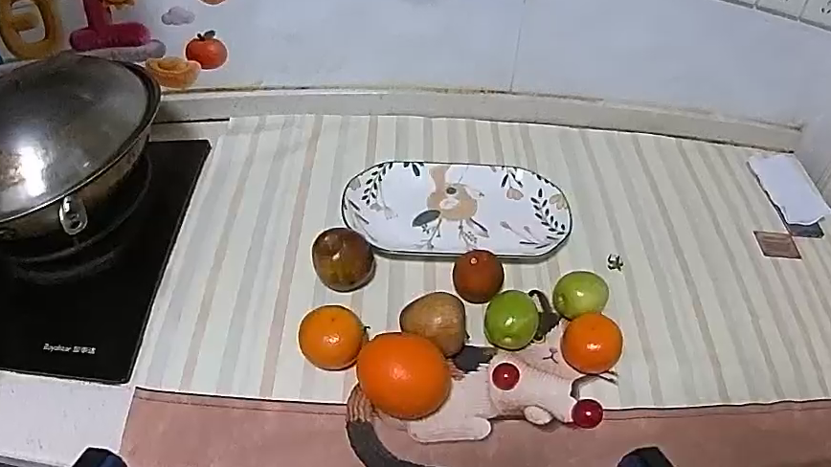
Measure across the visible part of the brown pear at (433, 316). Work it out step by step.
Real span ≈ 5.8 cm
Edges: (410, 302), (467, 337)
Apparent span = sqrt((467 - 410)^2 + (337 - 302)^2) = 67 px
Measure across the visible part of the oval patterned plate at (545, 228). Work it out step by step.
Real span ≈ 26.9 cm
Edges: (340, 207), (570, 214)
Apparent span = sqrt((570 - 340)^2 + (214 - 207)^2) = 230 px
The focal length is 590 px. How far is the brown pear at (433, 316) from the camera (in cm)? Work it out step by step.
Depth = focal length * real span / apparent span = 590 * 5.8 / 67 = 51.1 cm
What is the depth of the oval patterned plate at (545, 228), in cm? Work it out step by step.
Depth = focal length * real span / apparent span = 590 * 26.9 / 230 = 69.0 cm
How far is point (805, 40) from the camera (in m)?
0.609
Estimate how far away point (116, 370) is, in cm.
54.1
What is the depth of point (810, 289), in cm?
58.1
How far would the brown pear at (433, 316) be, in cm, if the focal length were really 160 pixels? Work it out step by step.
Depth = focal length * real span / apparent span = 160 * 5.8 / 67 = 13.9 cm
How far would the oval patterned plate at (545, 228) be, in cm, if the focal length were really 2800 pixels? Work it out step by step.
Depth = focal length * real span / apparent span = 2800 * 26.9 / 230 = 327.5 cm
